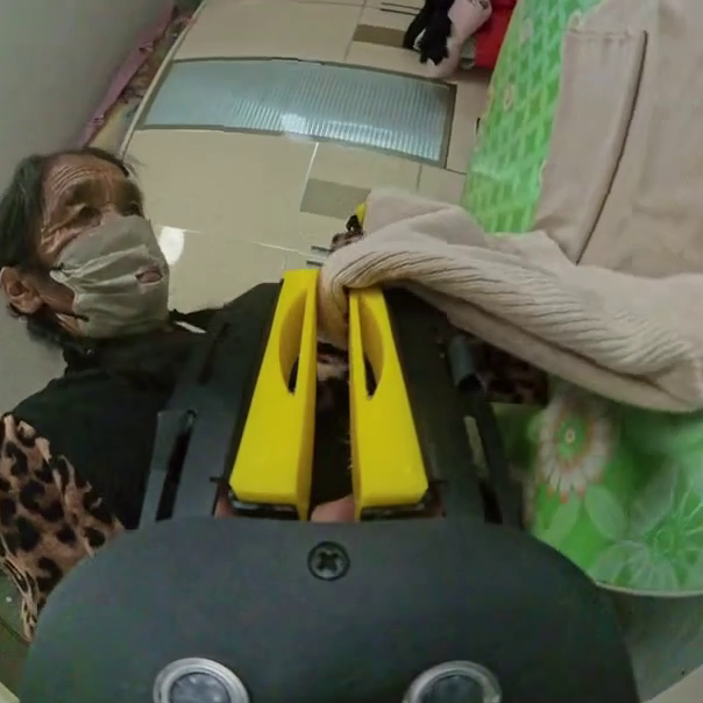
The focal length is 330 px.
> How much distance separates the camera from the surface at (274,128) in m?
1.25
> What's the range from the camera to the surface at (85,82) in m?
1.17
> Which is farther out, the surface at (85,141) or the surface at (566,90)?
surface at (85,141)
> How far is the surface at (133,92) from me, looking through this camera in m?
1.29
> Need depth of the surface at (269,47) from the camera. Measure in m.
1.20
